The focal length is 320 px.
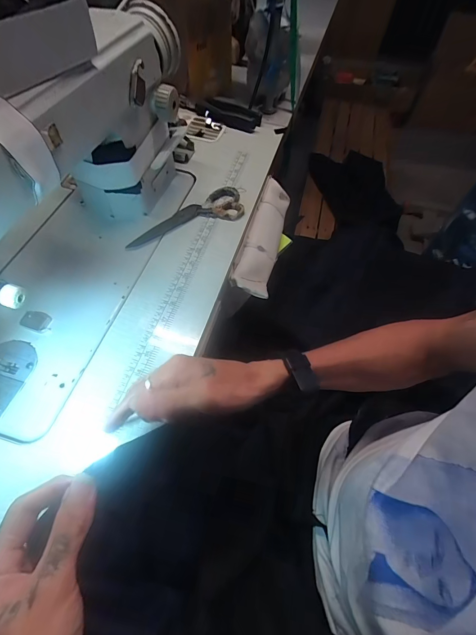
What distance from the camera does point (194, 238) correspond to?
1.607 ft

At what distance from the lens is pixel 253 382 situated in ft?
0.988

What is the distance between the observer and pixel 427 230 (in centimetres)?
157.1

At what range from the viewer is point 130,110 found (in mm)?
393

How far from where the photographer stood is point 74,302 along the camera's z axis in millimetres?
421

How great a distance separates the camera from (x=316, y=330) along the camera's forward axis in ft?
2.084

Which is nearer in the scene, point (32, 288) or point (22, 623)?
point (22, 623)

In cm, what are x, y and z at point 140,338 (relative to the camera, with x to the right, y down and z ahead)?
(-12.0, 2.6, 39.8)

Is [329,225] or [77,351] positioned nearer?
[77,351]

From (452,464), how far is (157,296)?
14.34 inches

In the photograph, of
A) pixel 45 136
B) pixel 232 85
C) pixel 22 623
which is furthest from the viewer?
pixel 232 85

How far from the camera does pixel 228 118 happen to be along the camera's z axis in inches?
25.37

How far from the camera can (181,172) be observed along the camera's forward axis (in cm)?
57.4

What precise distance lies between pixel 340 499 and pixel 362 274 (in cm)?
40.2

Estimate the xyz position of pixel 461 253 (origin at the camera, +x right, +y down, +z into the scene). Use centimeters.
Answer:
(59.0, -16.8, 85.6)

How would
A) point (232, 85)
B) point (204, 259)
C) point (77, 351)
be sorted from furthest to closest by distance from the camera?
point (232, 85)
point (204, 259)
point (77, 351)

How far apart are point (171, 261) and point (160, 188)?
0.482 feet

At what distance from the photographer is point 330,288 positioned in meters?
0.599

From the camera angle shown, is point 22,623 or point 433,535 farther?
point 433,535

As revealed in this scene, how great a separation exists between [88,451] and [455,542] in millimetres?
331

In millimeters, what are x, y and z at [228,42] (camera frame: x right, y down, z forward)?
(-19, -577, 681)

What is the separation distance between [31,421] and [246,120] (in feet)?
2.079

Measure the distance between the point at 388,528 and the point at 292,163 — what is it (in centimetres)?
97.0
